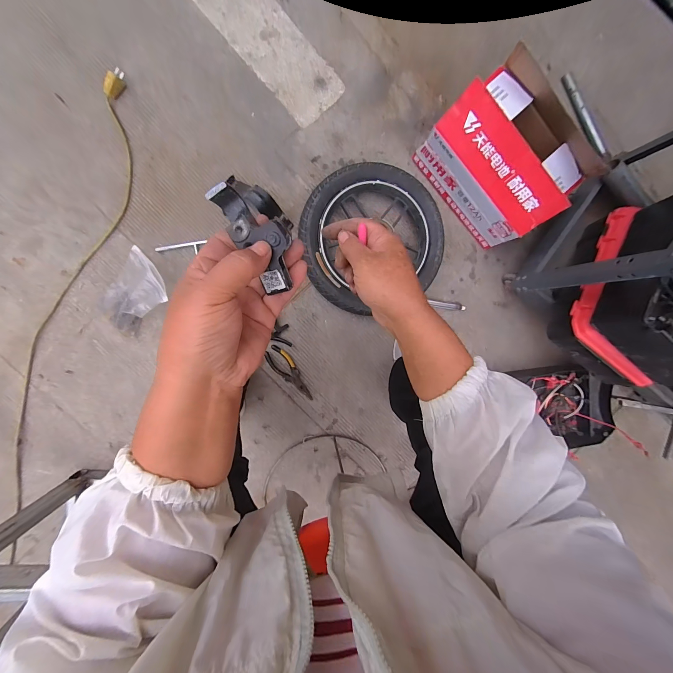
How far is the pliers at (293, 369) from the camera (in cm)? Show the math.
Opposite edges: (264, 356), (312, 397)
Physical size parallel to the image plane ≈ 16.8 cm
Apparent size = √((312 - 264)² + (397 - 356)²) = 63 px
Focal length ≈ 290 px
Distance = focal length × physical size / apparent size = 290 × 16.8 / 63 = 77.3 cm
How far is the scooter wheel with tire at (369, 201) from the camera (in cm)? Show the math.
Opposite edges: (367, 161), (367, 317)
Physical size parallel to the image plane ≈ 39.3 cm
Apparent size = 317 - 161 = 156 px
Distance = focal length × physical size / apparent size = 290 × 39.3 / 156 = 73.1 cm
